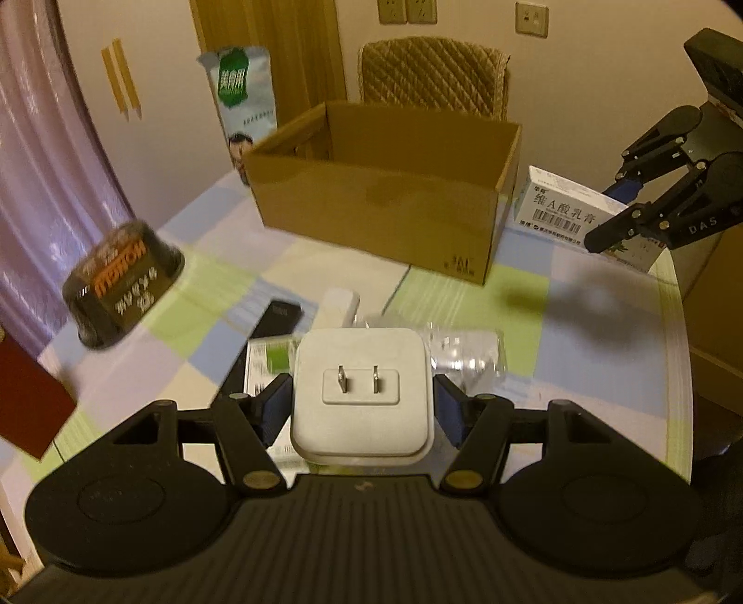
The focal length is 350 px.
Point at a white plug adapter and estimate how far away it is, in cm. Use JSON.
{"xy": [362, 384], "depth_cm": 13.2}
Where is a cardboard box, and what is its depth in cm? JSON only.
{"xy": [406, 185], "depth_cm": 33.5}
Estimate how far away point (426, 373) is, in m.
0.14
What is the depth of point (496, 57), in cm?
64.5
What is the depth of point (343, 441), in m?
0.12
